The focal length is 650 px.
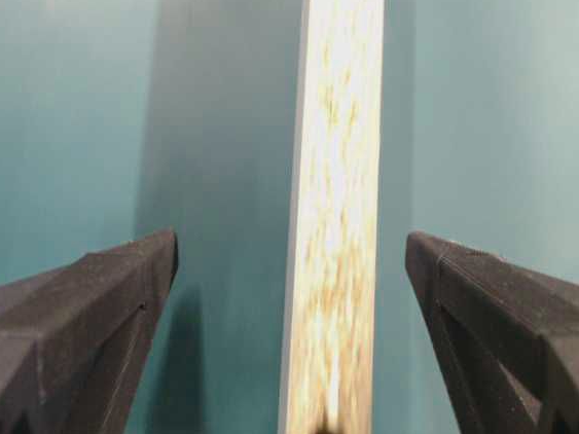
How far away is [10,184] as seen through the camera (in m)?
0.183

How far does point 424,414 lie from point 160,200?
0.094 m

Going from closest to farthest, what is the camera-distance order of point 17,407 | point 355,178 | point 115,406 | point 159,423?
point 17,407 → point 115,406 → point 355,178 → point 159,423

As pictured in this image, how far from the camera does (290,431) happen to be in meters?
0.127

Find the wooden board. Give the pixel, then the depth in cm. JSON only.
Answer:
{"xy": [333, 215], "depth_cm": 14.0}

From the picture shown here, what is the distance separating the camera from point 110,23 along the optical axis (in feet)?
0.635

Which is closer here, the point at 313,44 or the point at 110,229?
the point at 313,44

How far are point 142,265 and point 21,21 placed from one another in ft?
0.363

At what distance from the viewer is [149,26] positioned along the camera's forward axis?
19.4cm

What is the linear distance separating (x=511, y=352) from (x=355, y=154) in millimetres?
62

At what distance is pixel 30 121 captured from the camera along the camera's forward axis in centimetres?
18.7

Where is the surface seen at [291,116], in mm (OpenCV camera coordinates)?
(1, -29, 191)

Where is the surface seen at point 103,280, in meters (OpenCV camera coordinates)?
(-0.030, 0.010, 0.106)

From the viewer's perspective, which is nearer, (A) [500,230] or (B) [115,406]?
(B) [115,406]

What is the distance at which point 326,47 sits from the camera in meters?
0.149

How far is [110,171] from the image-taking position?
186 mm

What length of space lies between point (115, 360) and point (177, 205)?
0.070 m

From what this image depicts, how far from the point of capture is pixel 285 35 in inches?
7.70
